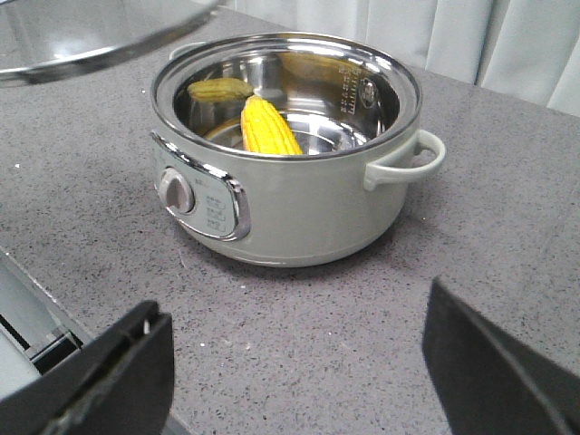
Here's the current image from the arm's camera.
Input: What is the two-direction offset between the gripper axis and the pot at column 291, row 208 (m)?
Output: 0.002 metres left and 0.050 metres down.
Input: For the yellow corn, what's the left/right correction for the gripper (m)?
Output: 0.023 metres left.
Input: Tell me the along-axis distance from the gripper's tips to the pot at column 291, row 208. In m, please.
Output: 0.220 metres.
